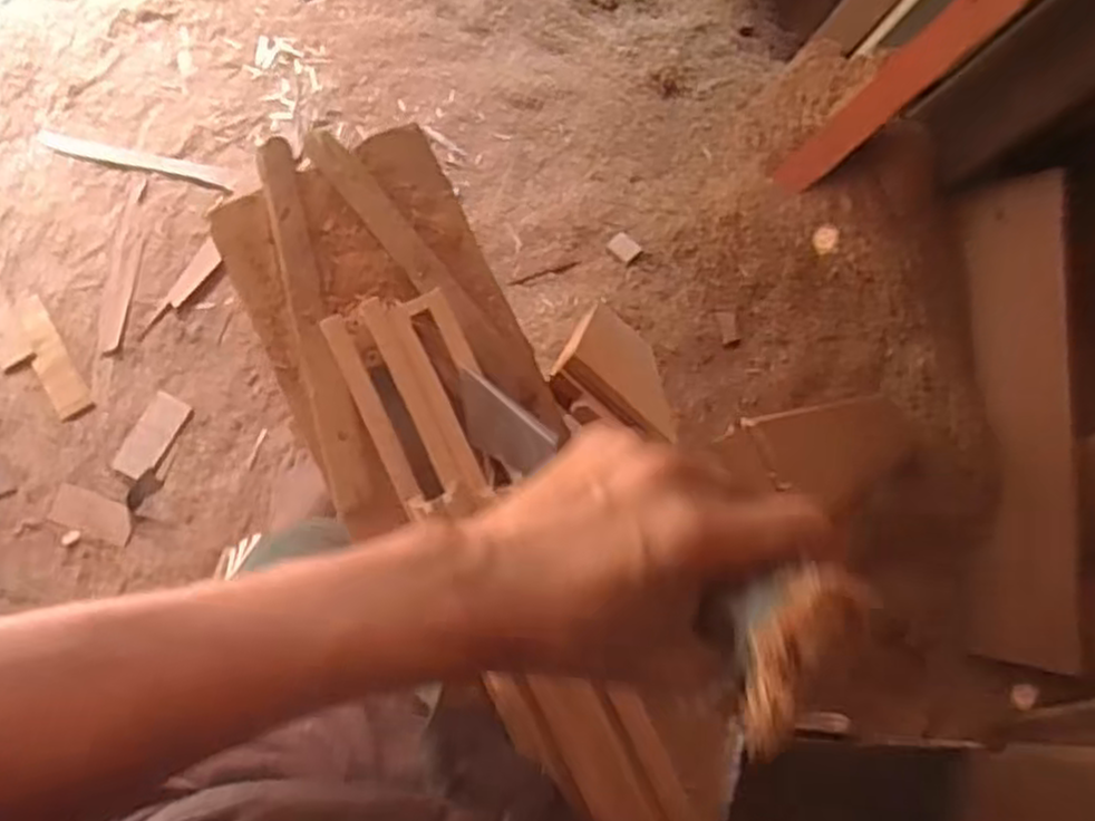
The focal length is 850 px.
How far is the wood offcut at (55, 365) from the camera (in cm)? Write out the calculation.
Edges: (19, 301), (80, 414)
Physical size ≈ 19.0 cm
Apparent size = √((80 − 19)² + (414 − 301)²) = 128 px
Distance from the camera = focal length × physical size / apparent size = 850 × 19.0 / 128 = 126.2 cm
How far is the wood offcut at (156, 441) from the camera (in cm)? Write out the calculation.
Edges: (177, 397), (126, 477)
Physical size ≈ 13.9 cm
Apparent size = √((177 − 126)² + (477 − 397)²) = 95 px
Distance from the camera = focal length × physical size / apparent size = 850 × 13.9 / 95 = 124.4 cm
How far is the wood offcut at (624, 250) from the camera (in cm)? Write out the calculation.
Edges: (612, 236), (636, 259)
Physical size ≈ 4.7 cm
Apparent size = √((636 − 612)² + (259 − 236)²) = 33 px
Distance from the camera = focal length × physical size / apparent size = 850 × 4.7 / 33 = 121.1 cm
